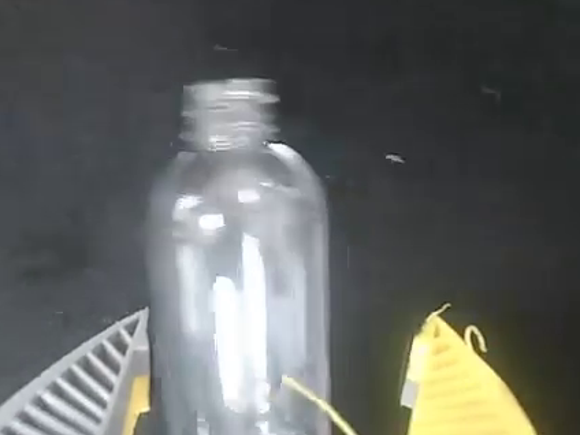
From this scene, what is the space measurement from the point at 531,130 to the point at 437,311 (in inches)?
2.21

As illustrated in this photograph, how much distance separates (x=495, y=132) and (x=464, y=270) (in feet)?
0.130

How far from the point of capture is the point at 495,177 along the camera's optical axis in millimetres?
180

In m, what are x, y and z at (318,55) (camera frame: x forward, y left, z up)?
(0.169, -0.007, 0.043)

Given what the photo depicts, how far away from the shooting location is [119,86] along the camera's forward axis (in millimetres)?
167

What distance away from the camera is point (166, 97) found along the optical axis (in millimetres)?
169

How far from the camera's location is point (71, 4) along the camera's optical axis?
161mm

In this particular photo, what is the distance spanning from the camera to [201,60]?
0.549ft

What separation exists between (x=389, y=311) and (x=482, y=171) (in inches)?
1.86

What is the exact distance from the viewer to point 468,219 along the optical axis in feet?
0.598

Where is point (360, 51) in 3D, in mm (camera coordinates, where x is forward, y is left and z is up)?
(170, -18, 44)

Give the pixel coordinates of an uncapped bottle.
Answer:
[238,261]

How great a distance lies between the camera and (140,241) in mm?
177

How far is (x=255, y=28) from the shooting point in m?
0.166

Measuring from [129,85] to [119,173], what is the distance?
2.4 cm
